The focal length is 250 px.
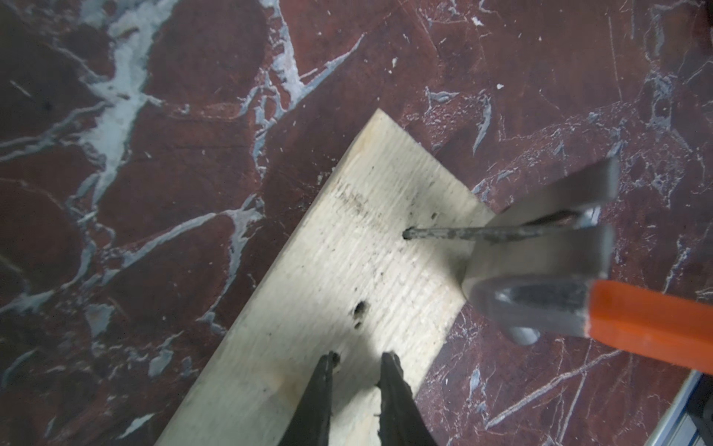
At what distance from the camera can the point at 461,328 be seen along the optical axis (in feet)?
0.525

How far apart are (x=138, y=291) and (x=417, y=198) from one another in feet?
0.432

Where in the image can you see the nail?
(482, 231)

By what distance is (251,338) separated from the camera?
9.1cm

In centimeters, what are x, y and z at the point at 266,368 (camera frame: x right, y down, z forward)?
(-3.3, 5.0, 9.2)

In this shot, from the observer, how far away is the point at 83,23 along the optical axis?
0.108 metres

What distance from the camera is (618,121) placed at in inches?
7.67

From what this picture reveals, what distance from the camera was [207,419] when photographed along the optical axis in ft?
0.288

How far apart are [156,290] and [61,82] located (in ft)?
0.301

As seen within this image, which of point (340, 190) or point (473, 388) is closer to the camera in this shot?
point (340, 190)

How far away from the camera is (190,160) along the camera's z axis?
0.392 ft

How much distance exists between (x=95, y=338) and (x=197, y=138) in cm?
9.5

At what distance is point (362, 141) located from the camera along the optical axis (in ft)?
0.332

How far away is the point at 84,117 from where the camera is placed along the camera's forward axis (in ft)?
0.356

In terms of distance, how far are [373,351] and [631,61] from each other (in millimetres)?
285

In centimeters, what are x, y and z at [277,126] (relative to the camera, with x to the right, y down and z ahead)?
(-4.0, -4.6, 12.9)

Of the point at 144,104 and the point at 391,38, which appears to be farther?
the point at 391,38

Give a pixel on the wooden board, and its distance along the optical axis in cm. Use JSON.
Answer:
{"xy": [339, 278], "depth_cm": 9.8}

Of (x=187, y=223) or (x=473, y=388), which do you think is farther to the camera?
(x=473, y=388)
